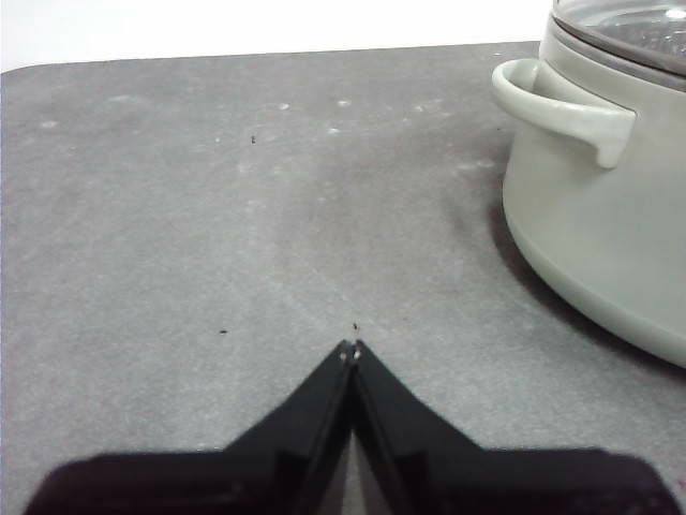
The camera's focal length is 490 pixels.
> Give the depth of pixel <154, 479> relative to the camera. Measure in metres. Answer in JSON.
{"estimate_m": 0.053}
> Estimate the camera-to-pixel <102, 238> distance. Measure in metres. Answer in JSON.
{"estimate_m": 0.328}
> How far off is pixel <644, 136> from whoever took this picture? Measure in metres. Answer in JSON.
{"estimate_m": 0.187}
